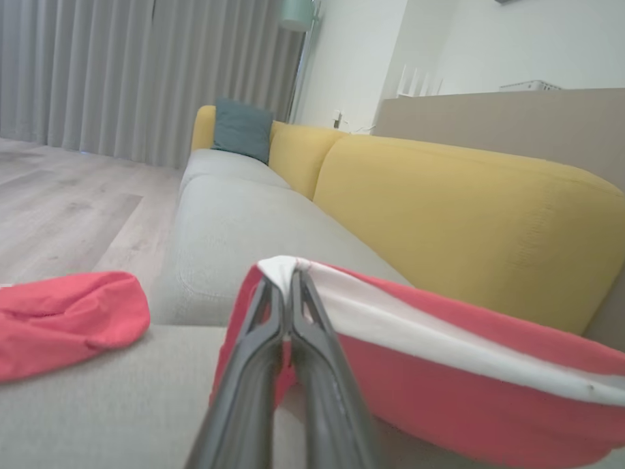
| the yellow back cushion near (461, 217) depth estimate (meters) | 0.762 |
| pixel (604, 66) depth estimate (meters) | 1.097 |
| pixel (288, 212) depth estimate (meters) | 1.069 |
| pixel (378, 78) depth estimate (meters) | 1.901 |
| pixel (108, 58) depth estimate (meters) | 2.968 |
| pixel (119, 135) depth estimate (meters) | 3.183 |
